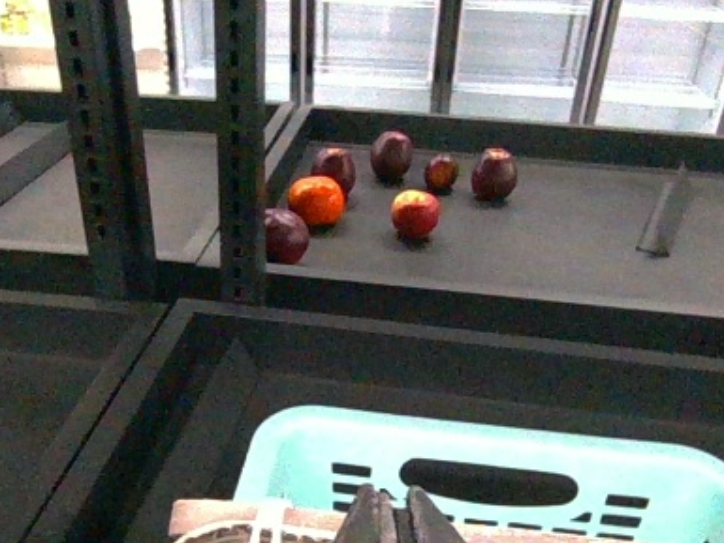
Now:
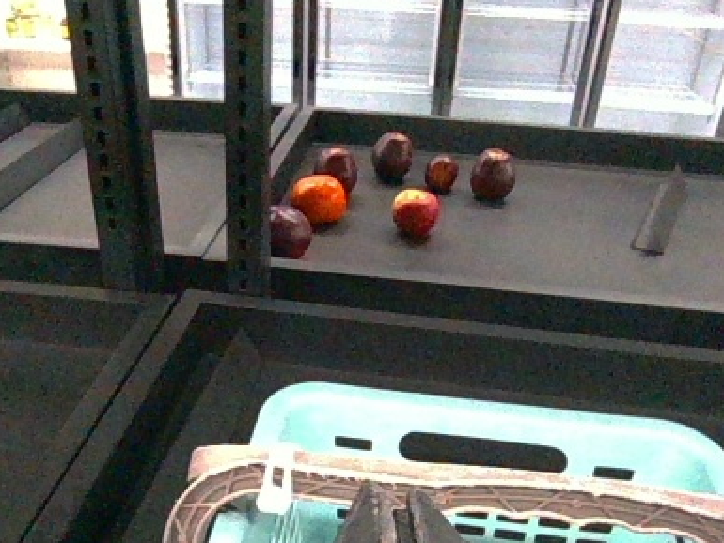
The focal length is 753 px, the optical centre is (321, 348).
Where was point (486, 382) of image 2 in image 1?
[489, 393]
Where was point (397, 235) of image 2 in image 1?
[397, 238]
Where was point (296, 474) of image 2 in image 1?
[285, 536]
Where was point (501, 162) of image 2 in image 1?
[502, 161]
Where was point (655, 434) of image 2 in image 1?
[672, 462]
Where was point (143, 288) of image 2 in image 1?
[135, 296]
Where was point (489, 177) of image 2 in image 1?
[491, 177]
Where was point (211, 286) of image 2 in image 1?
[205, 294]
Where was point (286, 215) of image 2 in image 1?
[282, 218]
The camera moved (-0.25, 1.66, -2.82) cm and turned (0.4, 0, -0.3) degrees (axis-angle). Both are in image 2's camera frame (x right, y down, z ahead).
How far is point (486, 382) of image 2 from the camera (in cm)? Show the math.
Match in image 1: (489, 393)
Lens distortion: small
Corrected for the turn = (489, 393) rotated by (-0.4, 0, 0.3) degrees = (489, 399)
Disparity in y = 399 - 382 = 17 px
Pixels from centre = 399 - 348 = 51 px
Depth = (focal length × move down - pixels from centre × move ahead) / disparity = (753 × 1.66 - 51 × (-2.82)) / 17 = (1249.98 - (-143.82)) / 17 = 1393.8 / 17 = 82.0 cm
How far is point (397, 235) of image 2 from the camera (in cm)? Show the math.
Match in image 1: (397, 238)
Lens distortion: small
Corrected for the turn = (397, 238) rotated by (-0.4, 0, 0.3) degrees = (397, 244)
Disparity in y = 244 - 235 = 9 px, too small to triangulate
Depth by eye ≈ 121.2 cm
